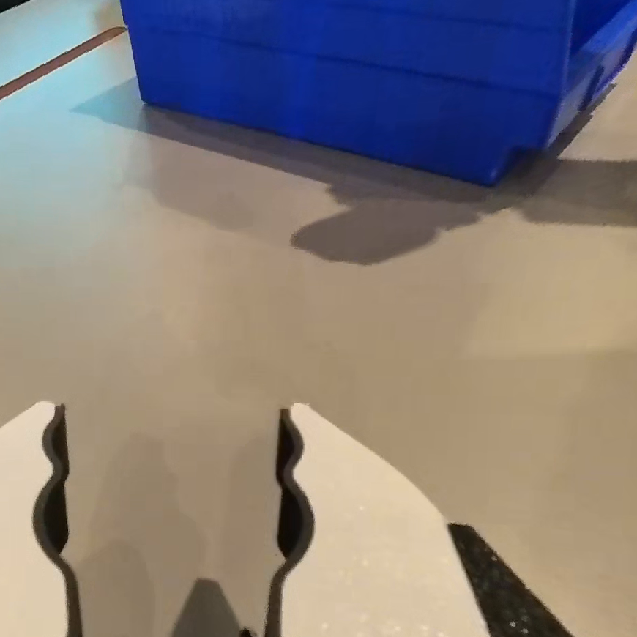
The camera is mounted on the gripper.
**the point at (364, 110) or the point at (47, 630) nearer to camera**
The point at (47, 630).

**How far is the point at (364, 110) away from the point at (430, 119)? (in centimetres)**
3.9cm.

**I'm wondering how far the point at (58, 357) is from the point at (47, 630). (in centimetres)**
20.0cm.

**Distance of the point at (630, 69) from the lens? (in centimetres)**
55.0cm.

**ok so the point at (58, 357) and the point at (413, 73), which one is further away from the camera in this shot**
The point at (413, 73).

